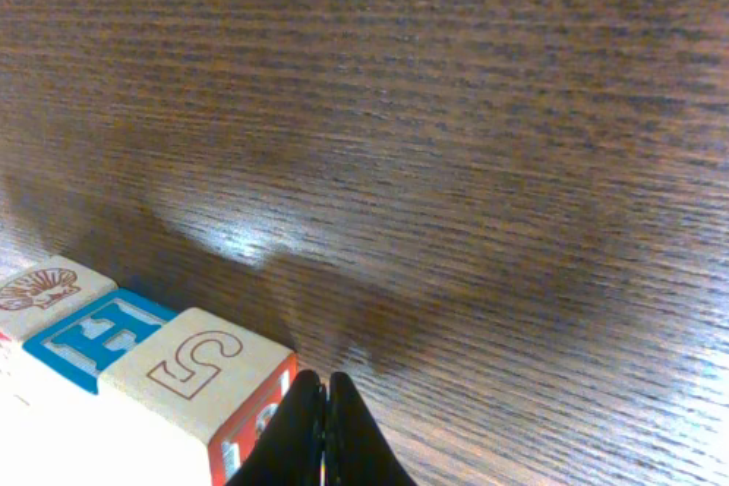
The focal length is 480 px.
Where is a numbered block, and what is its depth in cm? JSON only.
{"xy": [193, 390], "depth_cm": 9.6}
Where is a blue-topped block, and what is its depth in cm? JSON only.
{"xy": [85, 340], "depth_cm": 11.5}
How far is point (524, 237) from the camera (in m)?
0.072
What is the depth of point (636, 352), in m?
0.069
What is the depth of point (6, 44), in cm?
12.2
